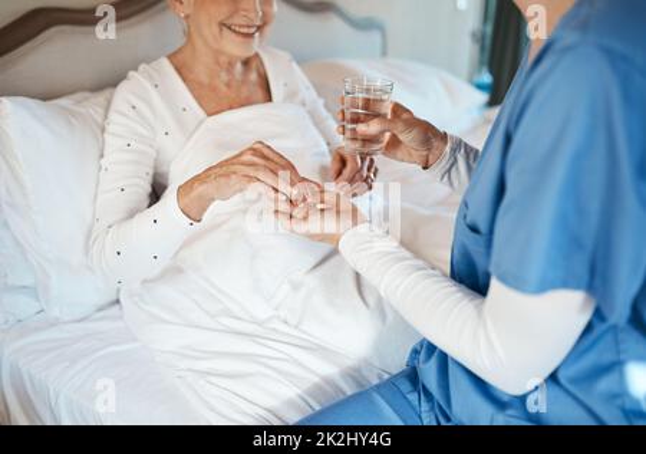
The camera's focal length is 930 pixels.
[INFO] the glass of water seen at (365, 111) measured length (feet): 0.4
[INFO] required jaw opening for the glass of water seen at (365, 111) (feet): 0.2
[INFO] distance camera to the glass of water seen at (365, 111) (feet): 4.7
